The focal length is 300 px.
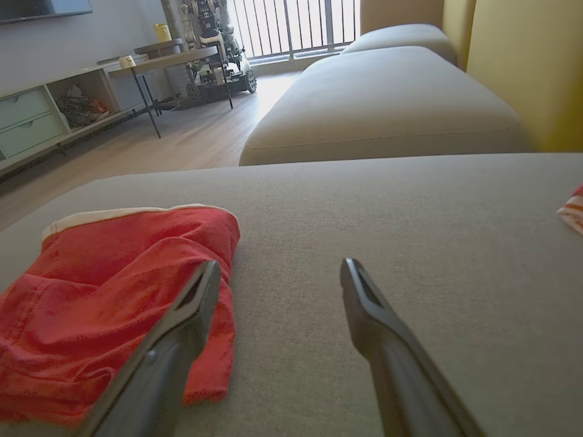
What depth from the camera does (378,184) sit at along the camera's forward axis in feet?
1.017

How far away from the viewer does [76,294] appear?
0.193 m

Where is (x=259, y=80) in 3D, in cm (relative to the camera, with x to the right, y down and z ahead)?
(-31.7, -134.8, 289.6)

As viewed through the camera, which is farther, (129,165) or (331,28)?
(331,28)

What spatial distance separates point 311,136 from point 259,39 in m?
3.000

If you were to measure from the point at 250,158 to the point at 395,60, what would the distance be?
2.156 ft

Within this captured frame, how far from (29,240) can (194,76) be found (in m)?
2.401

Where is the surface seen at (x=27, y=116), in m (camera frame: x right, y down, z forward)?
(-1.553, -0.604, 1.635)

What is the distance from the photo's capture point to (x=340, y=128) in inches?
23.12

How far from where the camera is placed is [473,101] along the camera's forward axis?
57.2 centimetres

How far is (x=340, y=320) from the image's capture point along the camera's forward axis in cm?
18.3

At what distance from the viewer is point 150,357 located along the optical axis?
0.068 meters

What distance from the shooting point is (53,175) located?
5.397 feet

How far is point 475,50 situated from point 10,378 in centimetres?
136.6

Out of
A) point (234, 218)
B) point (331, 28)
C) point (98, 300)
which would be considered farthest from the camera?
point (331, 28)

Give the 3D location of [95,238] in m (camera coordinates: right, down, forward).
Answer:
(-0.152, 0.015, 0.222)

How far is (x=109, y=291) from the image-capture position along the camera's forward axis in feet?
0.622

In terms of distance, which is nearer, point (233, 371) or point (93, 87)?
point (233, 371)

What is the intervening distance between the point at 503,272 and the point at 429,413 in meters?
0.170

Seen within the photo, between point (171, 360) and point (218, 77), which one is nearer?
point (171, 360)

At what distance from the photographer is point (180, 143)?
67.34 inches

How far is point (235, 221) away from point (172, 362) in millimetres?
175

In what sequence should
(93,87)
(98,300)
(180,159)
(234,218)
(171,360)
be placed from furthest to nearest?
(93,87)
(180,159)
(234,218)
(98,300)
(171,360)
